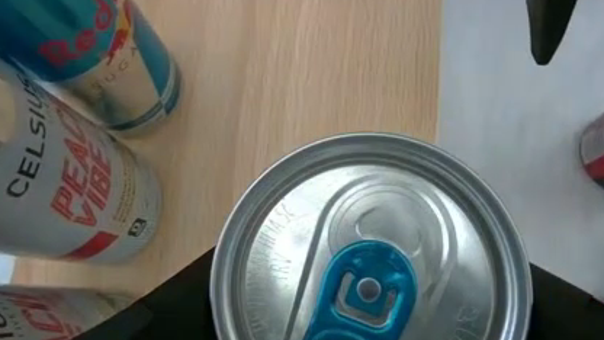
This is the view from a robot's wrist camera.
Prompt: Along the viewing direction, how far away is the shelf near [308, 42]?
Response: About 9.4 inches

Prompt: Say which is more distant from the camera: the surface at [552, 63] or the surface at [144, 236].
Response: The surface at [552, 63]

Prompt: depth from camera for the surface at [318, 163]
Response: About 3.3 inches

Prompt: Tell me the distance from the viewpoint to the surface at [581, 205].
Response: About 13.8 inches

